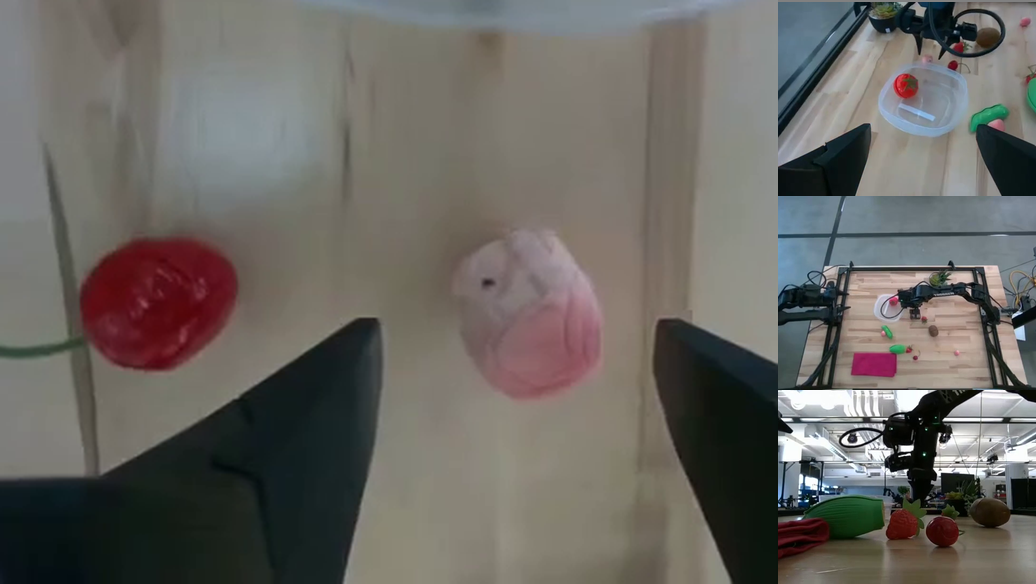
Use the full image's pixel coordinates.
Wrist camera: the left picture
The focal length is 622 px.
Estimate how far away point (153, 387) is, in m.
0.128
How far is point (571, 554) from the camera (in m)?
0.151
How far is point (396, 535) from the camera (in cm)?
14.3
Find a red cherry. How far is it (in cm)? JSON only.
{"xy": [158, 303], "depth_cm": 10.7}
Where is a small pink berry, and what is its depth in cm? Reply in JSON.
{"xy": [525, 310], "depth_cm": 11.3}
